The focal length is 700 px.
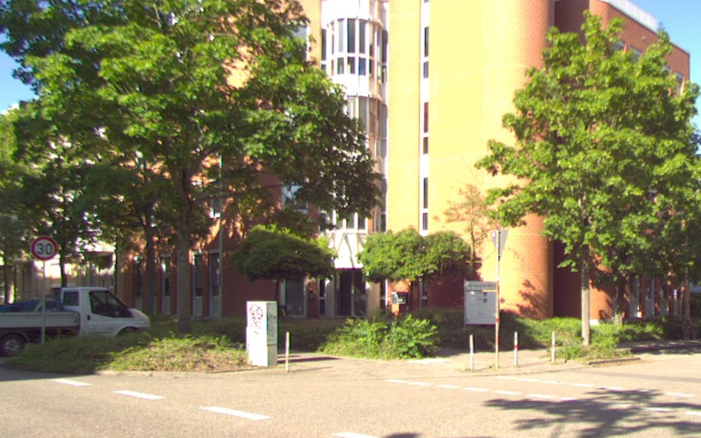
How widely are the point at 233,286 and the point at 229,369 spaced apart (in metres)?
19.5

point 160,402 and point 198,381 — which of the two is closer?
point 160,402

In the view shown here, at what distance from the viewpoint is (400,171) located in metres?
33.6

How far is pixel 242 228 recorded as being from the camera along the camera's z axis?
34.5 m

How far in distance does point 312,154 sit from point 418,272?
1250 centimetres

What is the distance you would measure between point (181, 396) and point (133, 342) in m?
6.29

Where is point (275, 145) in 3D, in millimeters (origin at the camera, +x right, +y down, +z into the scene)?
(-1544, -1510, 15625)

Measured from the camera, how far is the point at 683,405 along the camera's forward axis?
31.0 ft

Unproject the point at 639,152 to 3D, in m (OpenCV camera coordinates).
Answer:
(7.55, -1.74, 17.60)

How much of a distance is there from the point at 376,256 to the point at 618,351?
1173 cm

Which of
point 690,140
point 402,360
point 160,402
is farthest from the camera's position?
point 690,140

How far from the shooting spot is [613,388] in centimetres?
1188

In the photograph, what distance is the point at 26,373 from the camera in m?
15.9

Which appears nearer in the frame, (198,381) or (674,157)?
(198,381)

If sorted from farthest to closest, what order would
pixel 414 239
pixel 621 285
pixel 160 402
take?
pixel 621 285 > pixel 414 239 > pixel 160 402

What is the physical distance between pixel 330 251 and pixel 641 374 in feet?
54.2

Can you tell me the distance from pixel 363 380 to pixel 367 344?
5.29 meters

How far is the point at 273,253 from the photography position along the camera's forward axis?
27.9m

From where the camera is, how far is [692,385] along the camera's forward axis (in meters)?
12.3

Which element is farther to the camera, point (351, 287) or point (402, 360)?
point (351, 287)

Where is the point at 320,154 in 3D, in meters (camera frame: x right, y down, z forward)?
(-0.63, -1.40, 16.40)

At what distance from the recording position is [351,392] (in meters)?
11.3

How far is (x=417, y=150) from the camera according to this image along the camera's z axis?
1310 inches
